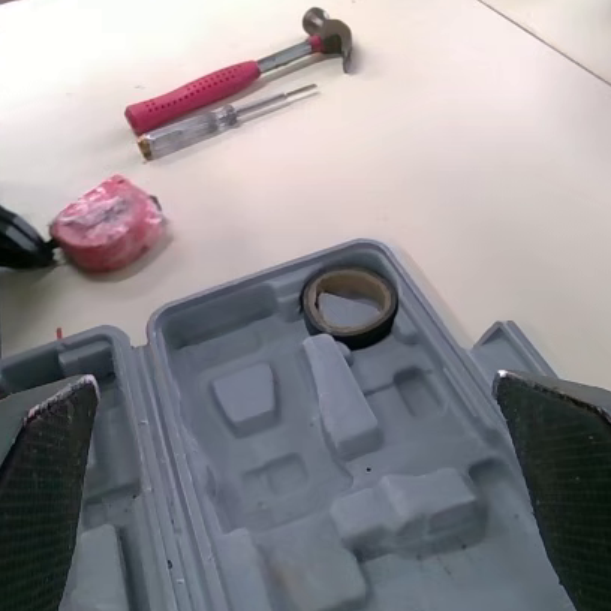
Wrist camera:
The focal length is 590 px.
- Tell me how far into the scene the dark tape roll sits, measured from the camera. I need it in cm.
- 27.5 centimeters
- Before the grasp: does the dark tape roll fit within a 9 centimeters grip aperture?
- yes
